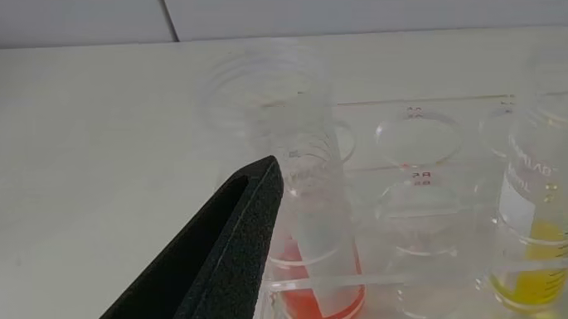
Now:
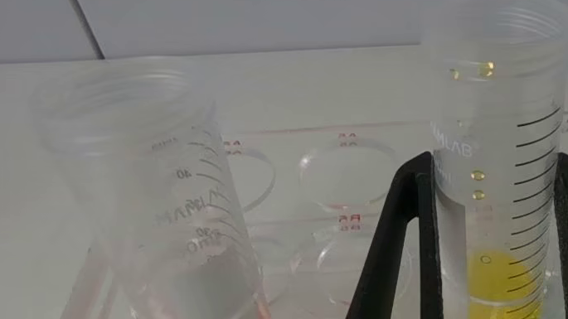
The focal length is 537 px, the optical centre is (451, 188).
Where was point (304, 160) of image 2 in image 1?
[379, 129]
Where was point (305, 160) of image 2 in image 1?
[379, 129]
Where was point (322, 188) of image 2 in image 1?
[393, 151]
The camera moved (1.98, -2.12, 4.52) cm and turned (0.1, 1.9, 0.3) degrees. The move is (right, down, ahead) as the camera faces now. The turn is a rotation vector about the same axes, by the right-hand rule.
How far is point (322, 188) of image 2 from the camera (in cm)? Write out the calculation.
Same point in image 1: (393, 151)
Lens distortion: small
With the camera's turn undone = (393, 151) rotated by (-0.1, -1.9, -0.3) degrees = (375, 152)
Shift in x = 375 − 322 = 53 px
Pixels from centre = 375 − 451 = -76 px
Depth = (focal length × move right − pixels from centre × move ahead) ÷ shift = (537 × 1.98 − (-76) × 4.52) ÷ 53 = (1063.26 − (-343.52)) ÷ 53 = 1406.78 ÷ 53 = 26.5 cm
